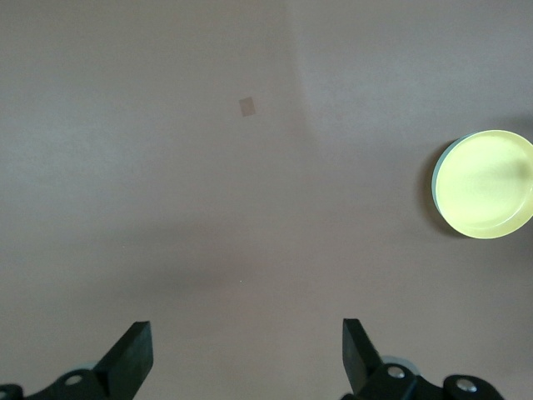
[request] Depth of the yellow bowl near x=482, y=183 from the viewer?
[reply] 57.6 cm
